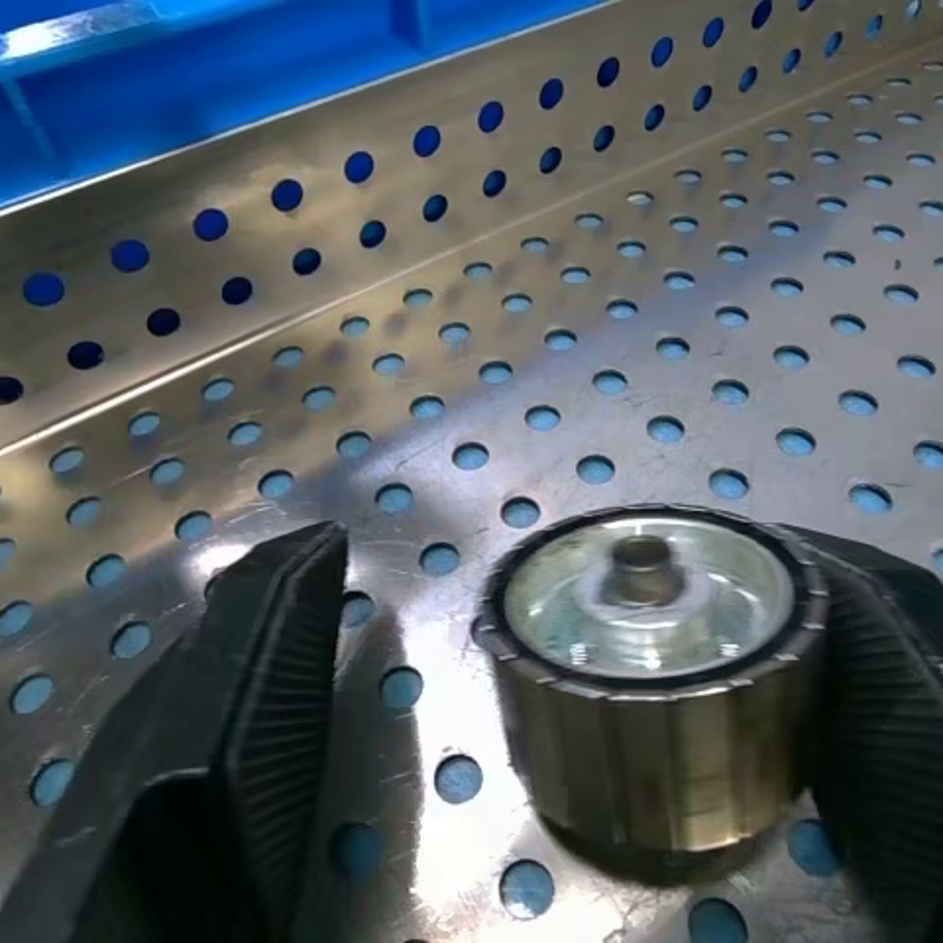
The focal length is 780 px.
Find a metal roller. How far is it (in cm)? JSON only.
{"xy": [661, 678], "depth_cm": 7.2}
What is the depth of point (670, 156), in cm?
19.1
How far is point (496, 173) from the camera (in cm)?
16.6
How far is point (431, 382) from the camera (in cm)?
14.6
